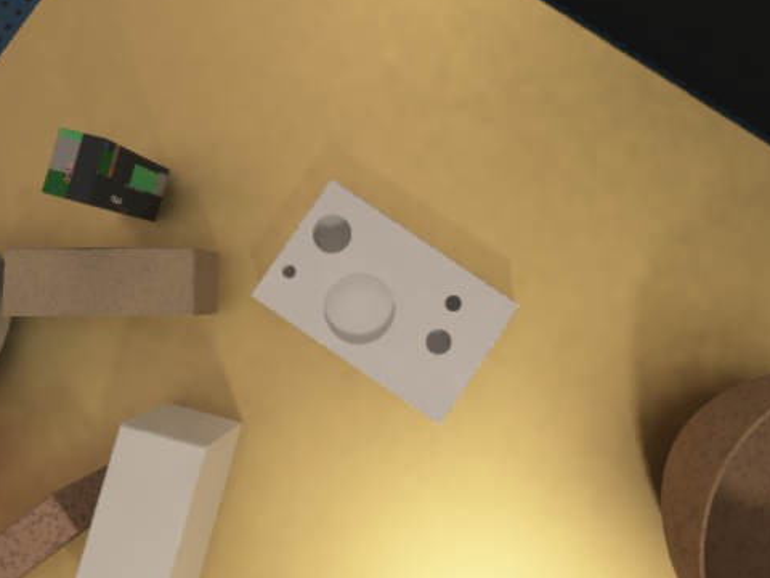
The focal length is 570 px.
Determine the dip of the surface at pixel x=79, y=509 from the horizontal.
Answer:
90 degrees.
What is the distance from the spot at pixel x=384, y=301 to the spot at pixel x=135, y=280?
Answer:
10 cm.
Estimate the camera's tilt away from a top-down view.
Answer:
5 degrees.
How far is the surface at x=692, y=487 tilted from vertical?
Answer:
3 degrees.
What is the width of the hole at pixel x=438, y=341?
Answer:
1 cm.
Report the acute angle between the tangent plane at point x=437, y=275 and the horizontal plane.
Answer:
0 degrees.
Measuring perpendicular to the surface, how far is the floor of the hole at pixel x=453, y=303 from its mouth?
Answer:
1 cm.
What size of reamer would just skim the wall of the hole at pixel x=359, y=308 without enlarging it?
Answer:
3 cm.
